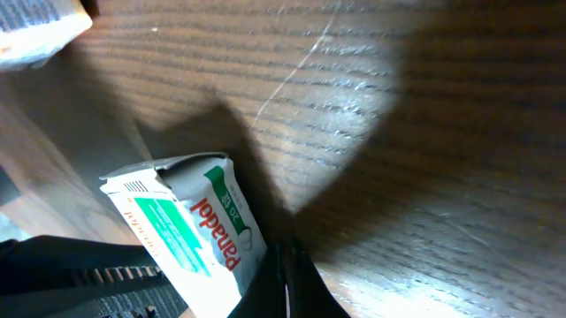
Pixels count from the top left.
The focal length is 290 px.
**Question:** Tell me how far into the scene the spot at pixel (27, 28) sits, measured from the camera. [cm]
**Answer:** 7.6

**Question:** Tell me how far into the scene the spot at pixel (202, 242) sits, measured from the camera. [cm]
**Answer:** 8.0

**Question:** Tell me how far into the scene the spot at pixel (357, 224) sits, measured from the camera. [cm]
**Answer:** 7.5

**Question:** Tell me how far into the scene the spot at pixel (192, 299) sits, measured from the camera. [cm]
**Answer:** 10.8

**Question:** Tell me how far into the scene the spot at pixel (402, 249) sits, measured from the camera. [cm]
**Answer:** 7.1

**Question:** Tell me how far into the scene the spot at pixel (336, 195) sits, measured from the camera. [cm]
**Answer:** 7.4

